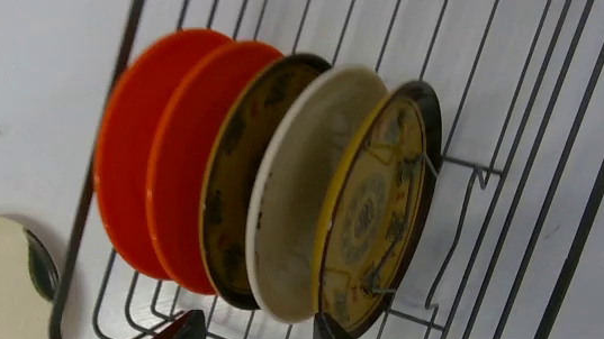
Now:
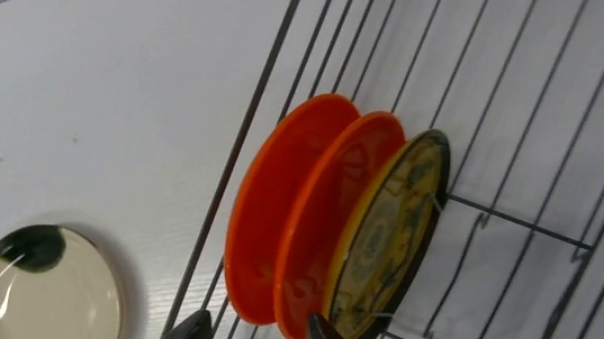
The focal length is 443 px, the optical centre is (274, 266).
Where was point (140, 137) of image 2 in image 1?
[63, 120]
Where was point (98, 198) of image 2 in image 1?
[29, 187]
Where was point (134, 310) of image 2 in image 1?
[77, 298]
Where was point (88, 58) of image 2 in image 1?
[2, 46]
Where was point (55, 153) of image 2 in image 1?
out of view
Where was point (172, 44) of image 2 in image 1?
[84, 20]
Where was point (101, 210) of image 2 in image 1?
[34, 200]
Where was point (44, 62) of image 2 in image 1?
out of view
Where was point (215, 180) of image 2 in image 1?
hidden
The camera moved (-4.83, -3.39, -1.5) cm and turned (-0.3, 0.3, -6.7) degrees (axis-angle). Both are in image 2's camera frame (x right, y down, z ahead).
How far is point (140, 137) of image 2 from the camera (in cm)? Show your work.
In image 1: (63, 120)
Lens distortion: small
Without the rotation = (63, 120) rotated by (0.3, -0.3, 6.7) degrees = (78, 93)
Parallax in x = 78 - 140 = -62 px
Pixels from centre = 78 - 274 = -196 px
Depth = (focal length * move right - pixels from centre * move ahead) / parallax = (443 * (-4.83) - (-196) * (-1.5)) / (-62) = (-2139.69 - 294) / (-62) = -2433.69 / (-62) = 39.3 cm
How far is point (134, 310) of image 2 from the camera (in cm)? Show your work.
In image 1: (77, 298)
Lens distortion: small
Without the rotation = (77, 298) rotated by (0.3, -0.3, 6.7) degrees = (72, 272)
Parallax in x = 72 - 134 = -62 px
Pixels from centre = 72 - 274 = -202 px
Depth = (focal length * move right - pixels from centre * move ahead) / parallax = (443 * (-4.83) - (-202) * (-1.5)) / (-62) = (-2139.69 - 303) / (-62) = -2442.69 / (-62) = 39.4 cm
